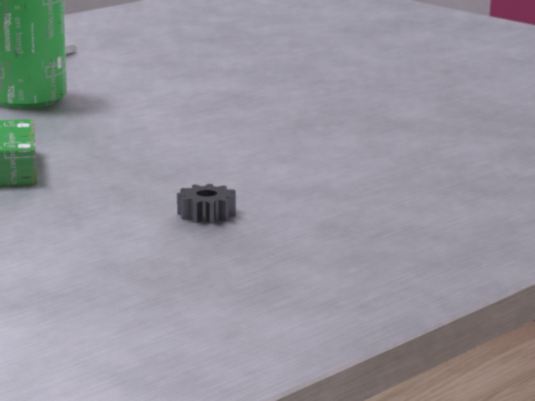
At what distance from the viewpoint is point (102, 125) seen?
4.423ft

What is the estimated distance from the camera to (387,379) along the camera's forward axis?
925mm

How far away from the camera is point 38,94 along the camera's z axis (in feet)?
4.57

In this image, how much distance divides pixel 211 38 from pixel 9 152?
1.699 ft

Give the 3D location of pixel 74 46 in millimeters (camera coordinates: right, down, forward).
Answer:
(-201, -161, 1590)

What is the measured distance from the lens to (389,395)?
2.91 m

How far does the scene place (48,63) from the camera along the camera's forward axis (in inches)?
54.65

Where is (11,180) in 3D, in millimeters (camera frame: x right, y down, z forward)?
(-200, -16, 1190)

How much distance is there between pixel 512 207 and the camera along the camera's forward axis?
3.790 ft

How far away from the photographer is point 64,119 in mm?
1367

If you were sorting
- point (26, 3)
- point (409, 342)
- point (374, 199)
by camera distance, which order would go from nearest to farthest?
point (409, 342)
point (374, 199)
point (26, 3)

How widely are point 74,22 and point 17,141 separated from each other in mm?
551

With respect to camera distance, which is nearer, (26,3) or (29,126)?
(29,126)

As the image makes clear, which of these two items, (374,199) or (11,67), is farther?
(11,67)

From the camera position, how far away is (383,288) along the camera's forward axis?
1003 millimetres

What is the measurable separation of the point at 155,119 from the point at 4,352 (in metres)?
0.49

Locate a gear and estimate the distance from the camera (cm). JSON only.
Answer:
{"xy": [206, 203], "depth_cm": 111.4}

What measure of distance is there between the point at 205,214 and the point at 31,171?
160 mm
